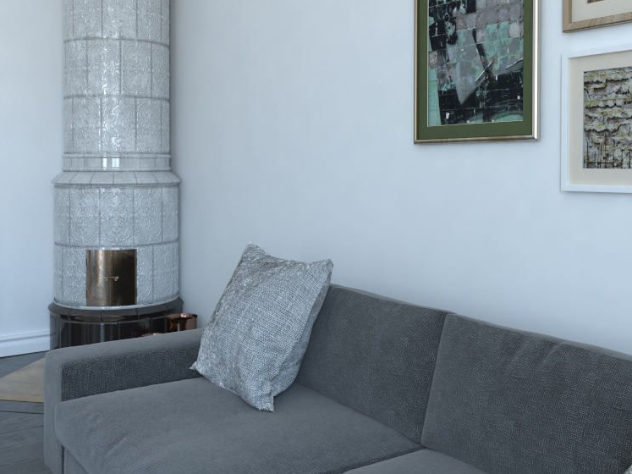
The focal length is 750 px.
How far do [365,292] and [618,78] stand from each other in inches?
40.9

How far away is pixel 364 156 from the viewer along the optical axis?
2.98 meters

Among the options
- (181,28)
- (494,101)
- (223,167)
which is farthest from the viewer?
(181,28)

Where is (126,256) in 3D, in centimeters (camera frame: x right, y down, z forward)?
(-104, 10, 412)

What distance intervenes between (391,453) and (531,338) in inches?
20.3

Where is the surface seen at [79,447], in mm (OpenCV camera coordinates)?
(-698, 616, 2270)

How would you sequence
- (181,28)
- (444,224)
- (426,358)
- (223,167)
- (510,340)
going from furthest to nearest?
1. (181,28)
2. (223,167)
3. (444,224)
4. (426,358)
5. (510,340)

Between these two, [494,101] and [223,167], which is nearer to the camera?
[494,101]

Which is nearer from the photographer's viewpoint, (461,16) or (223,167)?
(461,16)

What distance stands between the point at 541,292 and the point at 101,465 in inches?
54.0

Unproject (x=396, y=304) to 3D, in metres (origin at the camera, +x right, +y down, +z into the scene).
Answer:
(0.25, 0.21, 2.34)

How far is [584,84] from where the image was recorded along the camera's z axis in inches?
83.0

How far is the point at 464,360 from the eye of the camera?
2037mm

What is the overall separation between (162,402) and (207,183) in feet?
6.33

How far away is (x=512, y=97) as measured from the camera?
7.65ft

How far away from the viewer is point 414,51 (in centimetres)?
266

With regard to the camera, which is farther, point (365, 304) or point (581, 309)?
point (365, 304)

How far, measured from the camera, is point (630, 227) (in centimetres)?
203

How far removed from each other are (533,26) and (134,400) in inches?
67.1

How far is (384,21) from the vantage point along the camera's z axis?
111 inches

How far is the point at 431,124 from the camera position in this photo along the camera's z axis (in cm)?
264

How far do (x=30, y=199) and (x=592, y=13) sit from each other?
11.5 feet

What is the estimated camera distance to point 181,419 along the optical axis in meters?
2.29
